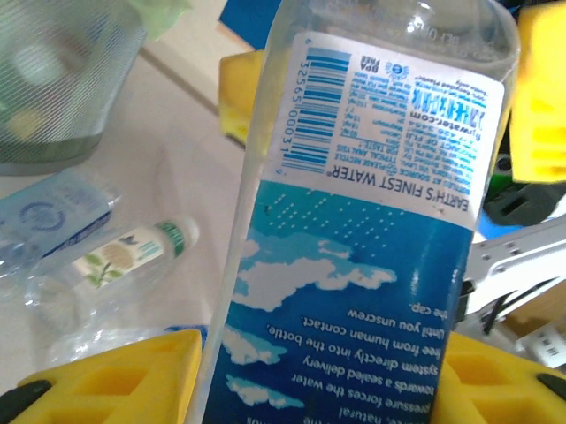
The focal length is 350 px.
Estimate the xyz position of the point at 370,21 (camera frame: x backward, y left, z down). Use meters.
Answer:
(-0.064, -0.016, -0.035)

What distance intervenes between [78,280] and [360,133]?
238 millimetres

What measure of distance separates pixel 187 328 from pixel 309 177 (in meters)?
0.300

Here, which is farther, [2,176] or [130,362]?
[2,176]

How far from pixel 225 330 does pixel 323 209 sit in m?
0.028

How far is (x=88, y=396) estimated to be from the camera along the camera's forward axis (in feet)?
0.194

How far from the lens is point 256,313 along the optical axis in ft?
0.200

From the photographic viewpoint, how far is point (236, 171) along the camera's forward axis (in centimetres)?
57.0

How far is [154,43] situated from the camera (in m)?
0.737

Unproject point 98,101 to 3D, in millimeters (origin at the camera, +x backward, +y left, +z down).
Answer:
(-340, 182, -109)

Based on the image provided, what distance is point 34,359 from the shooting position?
0.790 feet

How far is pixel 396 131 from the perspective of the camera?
61 millimetres

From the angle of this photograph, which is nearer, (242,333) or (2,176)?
(242,333)

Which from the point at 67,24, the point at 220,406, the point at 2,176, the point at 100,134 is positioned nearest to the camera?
the point at 220,406

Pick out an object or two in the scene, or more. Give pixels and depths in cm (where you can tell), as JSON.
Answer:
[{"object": "clear bottle", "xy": [371, 221]}, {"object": "barcode", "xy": [314, 110], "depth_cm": 6.2}]

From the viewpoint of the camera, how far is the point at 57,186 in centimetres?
28.2

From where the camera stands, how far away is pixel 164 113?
57.1 cm
